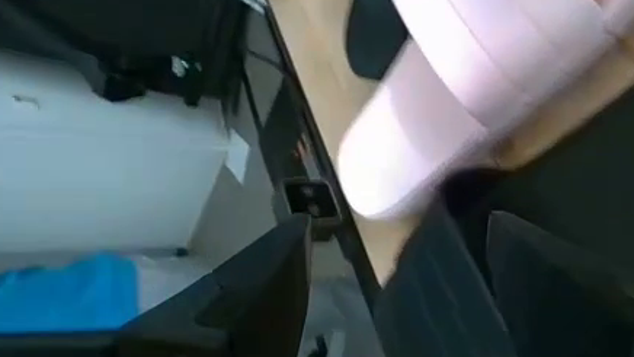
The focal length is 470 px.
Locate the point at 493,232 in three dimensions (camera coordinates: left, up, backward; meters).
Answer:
(-0.038, -0.012, -0.100)

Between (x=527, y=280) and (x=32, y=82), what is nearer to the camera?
(x=527, y=280)

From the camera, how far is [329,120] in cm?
42.7

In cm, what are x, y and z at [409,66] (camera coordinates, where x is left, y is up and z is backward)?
(-5.7, 6.9, -28.3)

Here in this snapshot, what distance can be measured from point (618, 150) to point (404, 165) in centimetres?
12.9

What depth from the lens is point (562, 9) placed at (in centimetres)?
18.3

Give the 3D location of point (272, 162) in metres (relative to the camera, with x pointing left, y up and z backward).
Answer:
(0.244, 0.094, -2.722)

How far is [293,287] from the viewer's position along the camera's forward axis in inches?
3.38

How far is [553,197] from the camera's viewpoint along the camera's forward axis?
0.615ft

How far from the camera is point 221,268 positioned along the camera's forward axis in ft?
0.257

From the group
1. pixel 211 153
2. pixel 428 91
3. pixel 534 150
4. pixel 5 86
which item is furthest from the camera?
pixel 211 153

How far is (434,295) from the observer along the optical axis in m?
0.212

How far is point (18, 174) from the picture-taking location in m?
3.022

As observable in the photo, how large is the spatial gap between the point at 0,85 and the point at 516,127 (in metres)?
3.302

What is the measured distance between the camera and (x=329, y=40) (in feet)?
1.429

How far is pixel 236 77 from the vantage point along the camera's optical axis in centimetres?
332.5

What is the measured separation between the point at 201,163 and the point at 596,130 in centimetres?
347.1

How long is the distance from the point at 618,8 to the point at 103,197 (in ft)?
11.817

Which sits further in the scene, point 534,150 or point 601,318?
point 534,150

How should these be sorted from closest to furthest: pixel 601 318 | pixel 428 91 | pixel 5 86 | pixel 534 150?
pixel 601 318, pixel 534 150, pixel 428 91, pixel 5 86

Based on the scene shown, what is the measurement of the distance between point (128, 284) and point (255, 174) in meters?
2.215

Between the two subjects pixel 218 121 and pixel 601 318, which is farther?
pixel 218 121

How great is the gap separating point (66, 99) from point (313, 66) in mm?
2993
